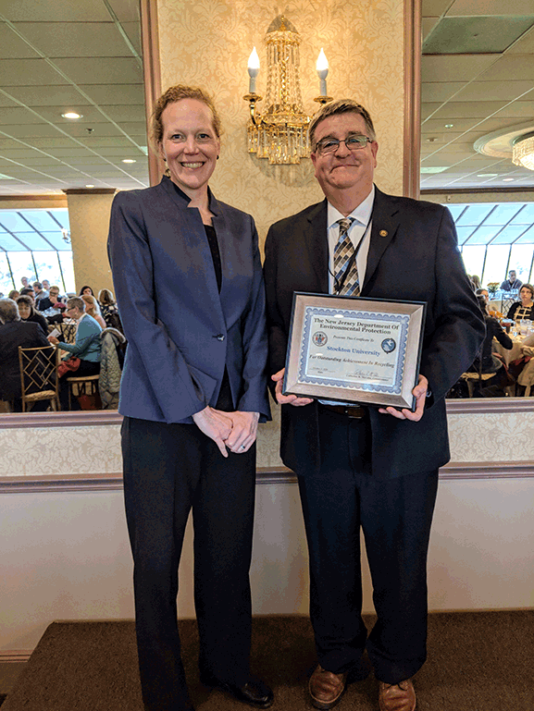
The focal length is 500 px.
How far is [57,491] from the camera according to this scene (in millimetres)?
2084

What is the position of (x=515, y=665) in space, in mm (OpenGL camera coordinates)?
(916, -1141, -1832)

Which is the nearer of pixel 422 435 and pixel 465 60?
pixel 422 435

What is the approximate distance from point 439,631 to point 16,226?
814cm

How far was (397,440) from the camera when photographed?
1.43 metres

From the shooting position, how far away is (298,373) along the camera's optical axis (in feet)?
4.52

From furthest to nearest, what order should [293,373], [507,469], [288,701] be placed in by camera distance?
[507,469] → [288,701] → [293,373]

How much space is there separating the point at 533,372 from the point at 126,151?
3.61 metres

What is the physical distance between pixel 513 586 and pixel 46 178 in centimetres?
830

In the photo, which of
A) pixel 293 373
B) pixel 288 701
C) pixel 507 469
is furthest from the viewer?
pixel 507 469

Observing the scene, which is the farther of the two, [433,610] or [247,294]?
[433,610]

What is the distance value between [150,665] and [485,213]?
140 inches

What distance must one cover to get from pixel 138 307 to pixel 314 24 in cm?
134

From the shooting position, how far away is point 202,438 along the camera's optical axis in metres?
1.46

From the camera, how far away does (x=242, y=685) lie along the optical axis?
1.66 m

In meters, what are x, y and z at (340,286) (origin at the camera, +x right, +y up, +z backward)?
(0.22, 0.21, -1.49)

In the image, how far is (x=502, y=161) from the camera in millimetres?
2744

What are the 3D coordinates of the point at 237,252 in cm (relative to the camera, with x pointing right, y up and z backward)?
(-9, 30, -147)

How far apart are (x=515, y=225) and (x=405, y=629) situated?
1.95 meters

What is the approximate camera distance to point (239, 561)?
5.21 feet

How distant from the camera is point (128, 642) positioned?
203 cm

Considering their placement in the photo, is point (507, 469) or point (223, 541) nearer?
point (223, 541)

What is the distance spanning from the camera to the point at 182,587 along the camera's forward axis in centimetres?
217
